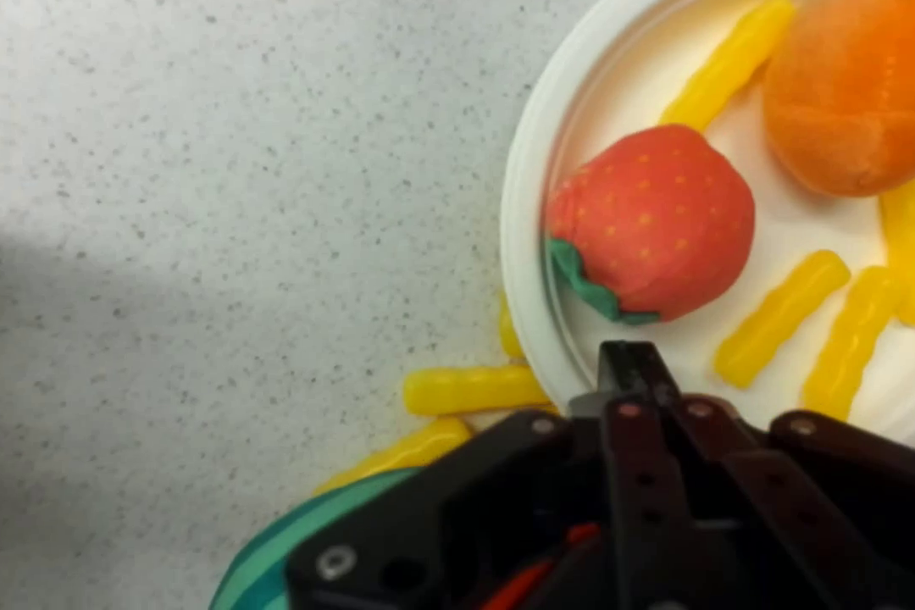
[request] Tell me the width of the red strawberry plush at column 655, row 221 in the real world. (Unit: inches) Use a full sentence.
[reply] The true width of the red strawberry plush at column 655, row 221 is 2.0 inches.
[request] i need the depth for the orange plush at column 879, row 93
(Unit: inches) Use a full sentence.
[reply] The distance from the camera to the orange plush at column 879, row 93 is 6.0 inches.
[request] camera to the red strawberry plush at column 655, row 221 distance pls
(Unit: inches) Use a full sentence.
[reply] The camera is separated from the red strawberry plush at column 655, row 221 by 6.0 inches.
